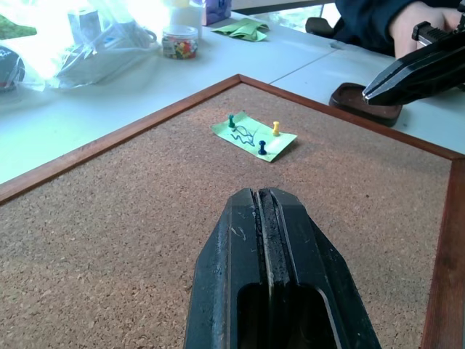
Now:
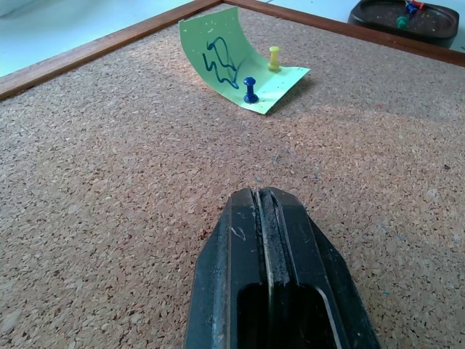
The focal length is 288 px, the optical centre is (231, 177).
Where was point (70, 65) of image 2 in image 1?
[153, 125]
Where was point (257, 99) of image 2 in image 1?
[266, 153]
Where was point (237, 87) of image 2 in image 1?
[254, 145]
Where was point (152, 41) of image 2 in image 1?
[199, 110]
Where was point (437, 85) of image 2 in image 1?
[373, 149]
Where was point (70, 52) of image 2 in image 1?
[150, 116]
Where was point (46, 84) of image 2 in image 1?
[140, 136]
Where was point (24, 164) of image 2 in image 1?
[142, 181]
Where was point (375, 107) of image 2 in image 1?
[334, 161]
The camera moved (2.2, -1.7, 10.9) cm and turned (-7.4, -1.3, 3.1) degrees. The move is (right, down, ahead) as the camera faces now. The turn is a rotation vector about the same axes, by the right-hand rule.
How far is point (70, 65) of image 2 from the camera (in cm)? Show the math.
In image 1: (153, 125)
Lens distortion: small
Corrected for the turn = (153, 125) rotated by (7.4, 1.3, -3.1) degrees = (154, 90)
Disparity in x = 154 - 70 = 84 px
Pixels from centre = 154 - 231 = -77 px
Depth = (focal length * move right - pixels from centre * move ahead) / disparity = (288 * 2.2 - (-77) * 10.9) / 84 = (633.6 - (-839.3)) / 84 = 1472.9 / 84 = 17.5 cm
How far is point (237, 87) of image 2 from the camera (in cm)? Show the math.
In image 1: (254, 145)
Lens distortion: small
Corrected for the turn = (254, 145) rotated by (7.4, 1.3, -3.1) degrees = (258, 105)
Disparity in x = 258 - 237 = 21 px
Pixels from centre = 258 - 231 = 27 px
Depth = (focal length * move right - pixels from centre * move ahead) / disparity = (288 * 2.2 - 27 * 10.9) / 21 = (633.6 - 294.3) / 21 = 339.3 / 21 = 16.2 cm
